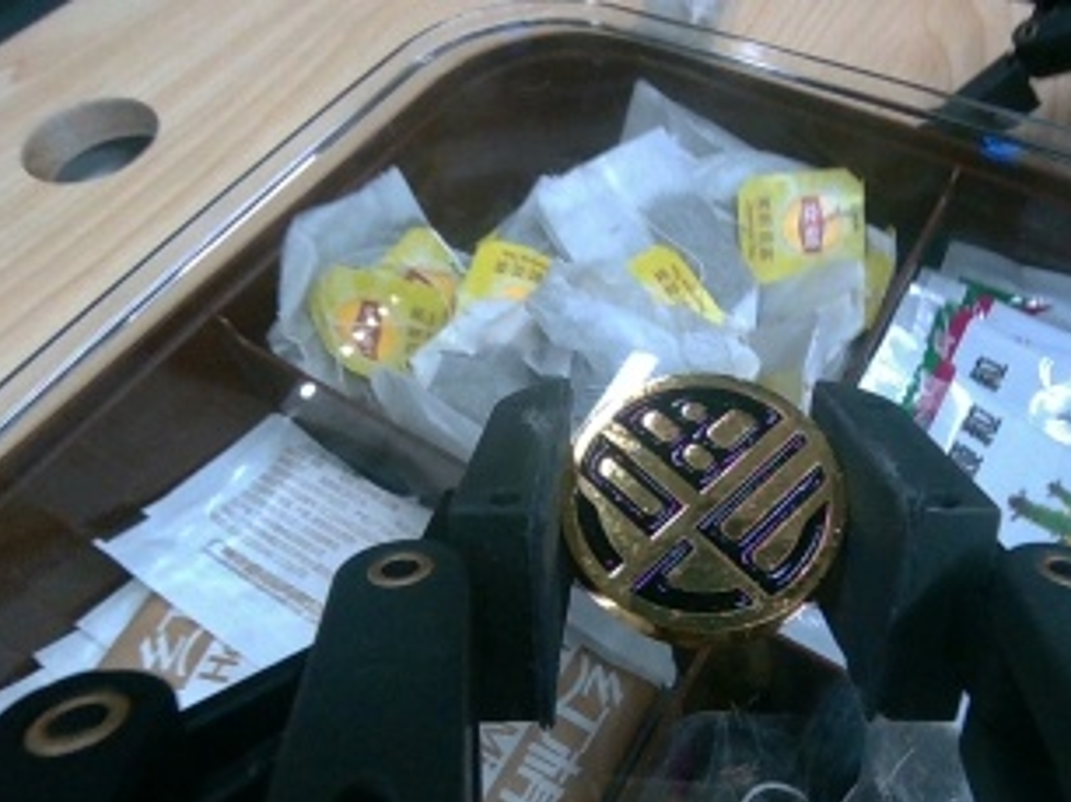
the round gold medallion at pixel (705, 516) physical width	3 centimeters
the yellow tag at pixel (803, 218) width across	3 centimeters
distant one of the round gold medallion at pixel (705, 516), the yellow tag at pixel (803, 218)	the yellow tag
